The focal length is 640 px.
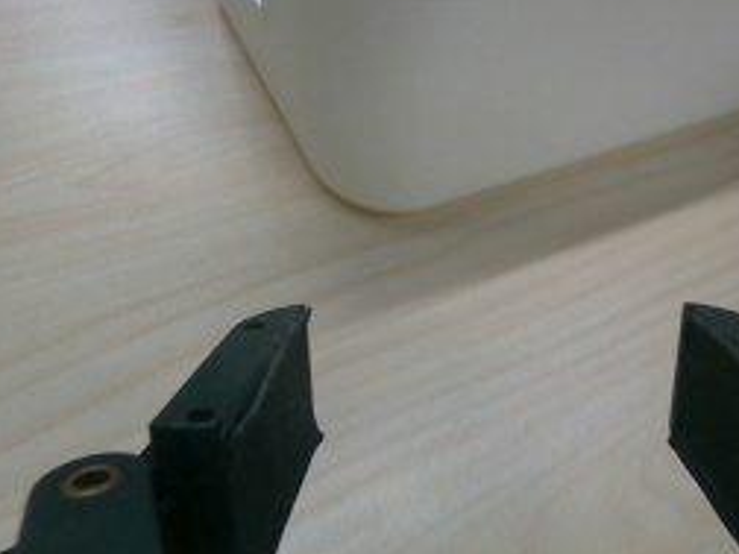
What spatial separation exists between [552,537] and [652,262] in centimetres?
11.0

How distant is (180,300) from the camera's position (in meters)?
0.210

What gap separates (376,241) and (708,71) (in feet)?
0.450

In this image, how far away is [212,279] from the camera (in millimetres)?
216

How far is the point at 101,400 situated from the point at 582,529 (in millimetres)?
142

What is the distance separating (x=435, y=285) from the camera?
8.51 inches

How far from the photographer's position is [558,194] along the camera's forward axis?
242 millimetres

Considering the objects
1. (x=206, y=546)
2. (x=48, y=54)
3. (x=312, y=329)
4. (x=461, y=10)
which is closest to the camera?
(x=206, y=546)

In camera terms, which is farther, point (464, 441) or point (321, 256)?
point (321, 256)

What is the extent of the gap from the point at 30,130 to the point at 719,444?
253 mm

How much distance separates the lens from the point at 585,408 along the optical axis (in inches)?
7.51

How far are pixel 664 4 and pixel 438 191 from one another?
0.090 meters

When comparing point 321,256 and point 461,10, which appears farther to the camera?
point 321,256

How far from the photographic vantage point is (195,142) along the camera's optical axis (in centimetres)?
25.2

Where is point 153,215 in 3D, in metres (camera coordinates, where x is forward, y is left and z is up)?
(0.230, 0.073, 0.021)

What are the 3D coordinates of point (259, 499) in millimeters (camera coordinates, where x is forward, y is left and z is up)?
(80, 13, -28)

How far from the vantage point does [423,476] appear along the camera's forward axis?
0.179 meters

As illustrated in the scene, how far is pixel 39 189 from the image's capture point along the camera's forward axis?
236 millimetres

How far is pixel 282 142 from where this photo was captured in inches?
9.98

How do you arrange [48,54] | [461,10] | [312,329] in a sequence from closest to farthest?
[461,10] < [312,329] < [48,54]

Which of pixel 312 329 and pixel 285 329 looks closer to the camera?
pixel 285 329

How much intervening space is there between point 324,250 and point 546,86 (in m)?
0.091

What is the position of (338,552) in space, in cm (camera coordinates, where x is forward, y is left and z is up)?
(16.7, 0.8, -7.3)
